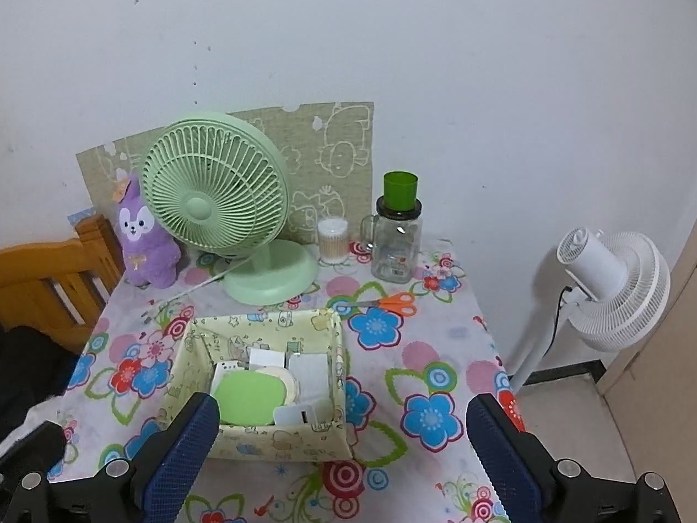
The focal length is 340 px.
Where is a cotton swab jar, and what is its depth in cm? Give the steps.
Location: (330, 230)
Edge pixels: (332, 217), (333, 263)
Size in the image = √((333 − 332)² + (263 − 217)²) = 46 px
Physical size ≈ 8.7 cm
Depth = focal length × physical size / size in the image = 340 × 8.7 / 46 = 64.3 cm
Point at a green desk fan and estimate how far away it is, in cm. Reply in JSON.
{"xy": [214, 177], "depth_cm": 36.1}
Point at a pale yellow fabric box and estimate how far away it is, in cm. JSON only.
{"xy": [211, 339], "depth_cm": 43.7}
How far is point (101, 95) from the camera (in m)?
0.423
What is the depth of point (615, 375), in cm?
105.5
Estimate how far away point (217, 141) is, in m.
0.342
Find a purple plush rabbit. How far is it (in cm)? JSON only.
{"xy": [152, 254], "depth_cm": 57.1}
